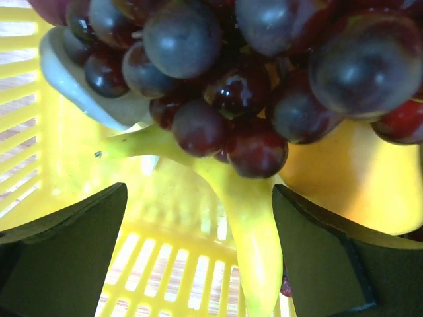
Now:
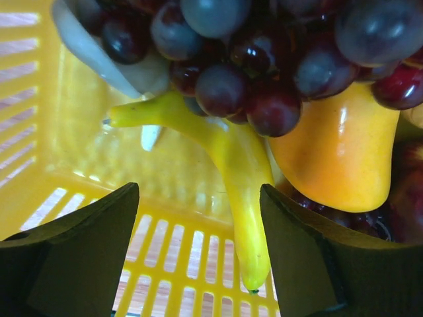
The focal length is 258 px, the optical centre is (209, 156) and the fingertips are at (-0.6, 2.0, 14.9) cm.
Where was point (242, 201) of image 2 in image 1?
[244, 228]
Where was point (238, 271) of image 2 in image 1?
[242, 301]
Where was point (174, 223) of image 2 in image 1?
[178, 247]
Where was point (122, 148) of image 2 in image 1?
[124, 173]
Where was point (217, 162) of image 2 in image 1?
[214, 190]
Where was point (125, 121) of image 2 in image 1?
[117, 152]
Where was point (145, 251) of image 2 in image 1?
[146, 277]
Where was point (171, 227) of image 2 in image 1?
[175, 251]
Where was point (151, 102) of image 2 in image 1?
[143, 132]
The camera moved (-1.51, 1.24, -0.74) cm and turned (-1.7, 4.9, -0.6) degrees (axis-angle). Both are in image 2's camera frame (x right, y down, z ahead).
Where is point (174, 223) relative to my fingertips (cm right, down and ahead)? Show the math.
Same point in image 1: (178, 247)
Lens distortion: small
Corrected for the turn = (178, 247) rotated by (1.7, -4.9, 0.6) degrees = (155, 239)
Disparity in x = 155 − 174 = -19 px
Pixels from centre = 155 − 209 = -54 px
Depth = (focal length × move right − pixels from centre × move ahead) ÷ disparity = (258 × (-1.51) − (-54) × (-0.74)) ÷ (-19) = (-389.58 − 39.96) ÷ (-19) = -429.54 ÷ (-19) = 22.6 cm
Right of the camera = (x − centre x) × depth ÷ focal length = (174 − 209) × 22.6 ÷ 258 = -3.1 cm
Down from the camera = (y − centre y) × depth ÷ focal length = (223 − 156) × 22.6 ÷ 258 = 5.9 cm
From the fingertips = (right, down, depth) − fingertips = (-3.1, 5.9, 22.6) − (-0.6, 2.0, 14.9) = (-2.5, 3.9, 7.7) cm
Between the fingers? no
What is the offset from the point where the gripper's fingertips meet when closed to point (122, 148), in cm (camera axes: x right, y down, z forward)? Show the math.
Same point in image 1: (124, 173)
Lens distortion: small
Corrected for the turn = (124, 173) rotated by (1.7, -4.9, 0.6) degrees = (99, 165)
Disparity in x = 99 − 122 = -23 px
Pixels from centre = 99 − 209 = -110 px
Depth = (focal length × move right − pixels from centre × move ahead) ÷ disparity = (258 × (-1.51) − (-110) × (-0.74)) ÷ (-23) = (-389.58 − 81.4) ÷ (-23) = -470.98 ÷ (-23) = 20.5 cm
Right of the camera = (x − centre x) × depth ÷ focal length = (122 − 209) × 20.5 ÷ 258 = -6.9 cm
Down from the camera = (y − centre y) × depth ÷ focal length = (148 − 156) × 20.5 ÷ 258 = -0.6 cm
From the fingertips = (right, down, depth) − fingertips = (-6.9, -0.6, 20.5) − (-0.6, 2.0, 14.9) = (-6.3, -2.6, 5.6) cm
Between the fingers? no
